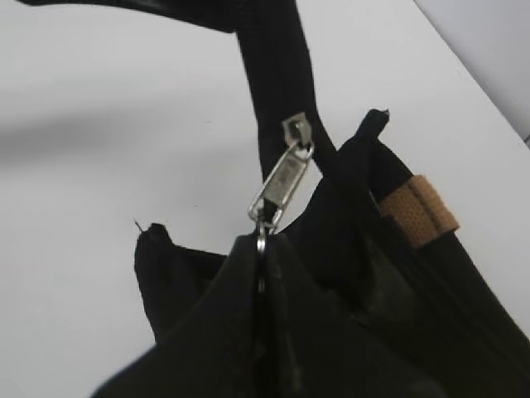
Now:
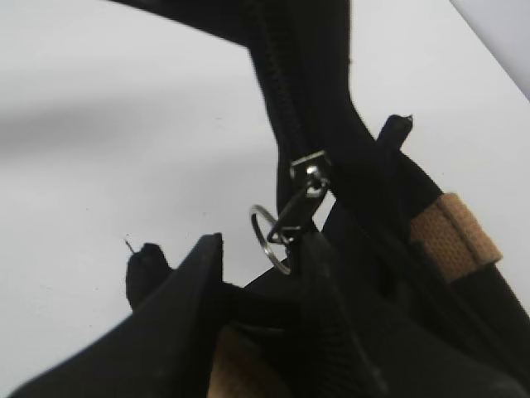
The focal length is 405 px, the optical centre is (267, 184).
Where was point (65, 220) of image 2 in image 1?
[81, 209]
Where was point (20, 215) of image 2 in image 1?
[40, 205]
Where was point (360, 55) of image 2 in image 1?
[353, 59]
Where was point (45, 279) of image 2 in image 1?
[65, 263]
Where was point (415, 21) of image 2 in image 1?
[404, 27]
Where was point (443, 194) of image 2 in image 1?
[413, 176]
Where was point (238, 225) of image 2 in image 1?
[240, 214]
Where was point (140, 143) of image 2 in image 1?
[149, 140]
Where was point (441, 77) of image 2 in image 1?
[428, 80]
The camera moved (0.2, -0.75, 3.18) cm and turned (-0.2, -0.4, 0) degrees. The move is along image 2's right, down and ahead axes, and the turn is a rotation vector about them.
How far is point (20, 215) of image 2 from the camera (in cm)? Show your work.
Same point in image 1: (40, 205)
Lens distortion: small
Corrected for the turn = (40, 205) rotated by (0.2, 0.4, 0) degrees = (44, 204)
Disparity in x = 44 - 20 = 24 px
Pixels from centre = 44 - 267 = -223 px
Depth = (focal length · move right - pixels from centre · move ahead) / disparity = (405 · 0.2 - (-223) · 3.18) / 24 = (81 - (-709.14)) / 24 = 790.14 / 24 = 32.9 cm
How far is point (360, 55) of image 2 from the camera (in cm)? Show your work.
Same point in image 1: (353, 59)
Lens distortion: small
Corrected for the turn = (353, 59) rotated by (0.2, 0.4, 0) degrees = (356, 57)
Disparity in x = 356 - 360 = -4 px, too small to triangulate
Estimated depth ≈ 43.4 cm
